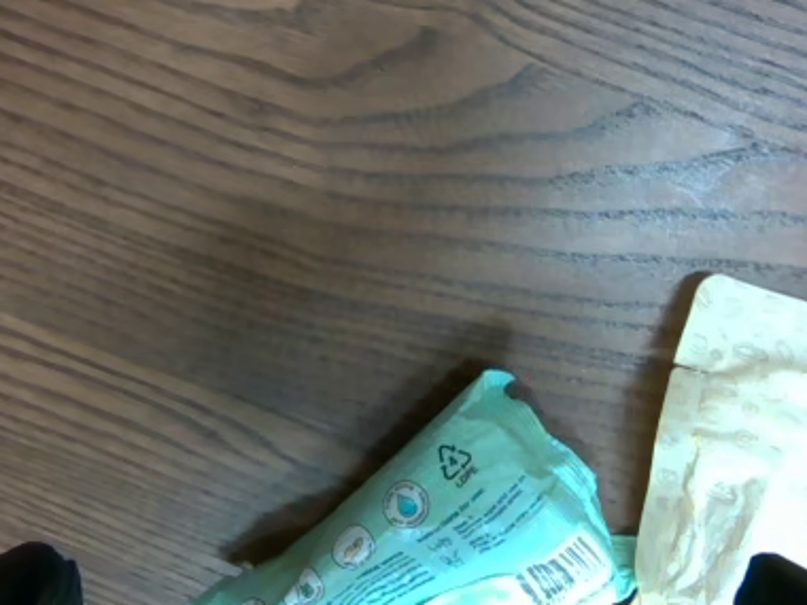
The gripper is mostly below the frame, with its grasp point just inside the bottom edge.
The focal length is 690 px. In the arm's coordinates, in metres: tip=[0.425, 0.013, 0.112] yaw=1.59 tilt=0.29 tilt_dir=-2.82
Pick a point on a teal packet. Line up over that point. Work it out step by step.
Teal packet: at (464, 559)
Where the gripper would land: (428, 384)
Error right in the picture: about 0.011 m
Error up in the picture: about -0.044 m
Picture right, in the arm's axes = (cos(yaw), sin(yaw)) = (cos(1.59), sin(1.59)) = (-0.019, 1.000)
Picture up, in the arm's axes = (-sin(yaw), cos(yaw)) = (-1.000, -0.019)
Move = error right * picture right + error up * picture up = 0.011 * (-0.019, 1.000) + (-0.044) * (-1.000, -0.019) = (0.044, 0.012) m
New position = tip + move = (0.425, 0.013) + (0.044, 0.012) = (0.469, 0.025) m
Length of the move = sqrt(0.044^2 + 0.012^2) = 0.046 m
Lined up to begin with (within 0.02 m)? 0.046 >= 0.02, so no
